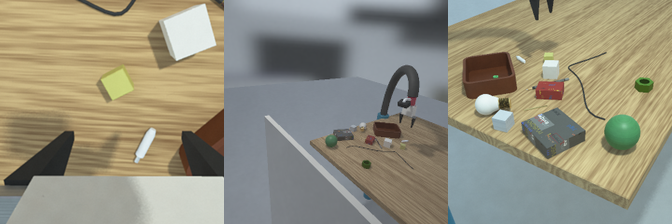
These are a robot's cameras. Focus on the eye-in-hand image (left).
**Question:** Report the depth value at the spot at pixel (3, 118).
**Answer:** approximately 299 millimetres

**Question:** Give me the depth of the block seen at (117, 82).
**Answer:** approximately 244 millimetres

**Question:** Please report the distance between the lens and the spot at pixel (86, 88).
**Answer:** approximately 276 millimetres

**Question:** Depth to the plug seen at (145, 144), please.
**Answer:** approximately 285 millimetres

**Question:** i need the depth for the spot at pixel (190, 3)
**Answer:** approximately 235 millimetres

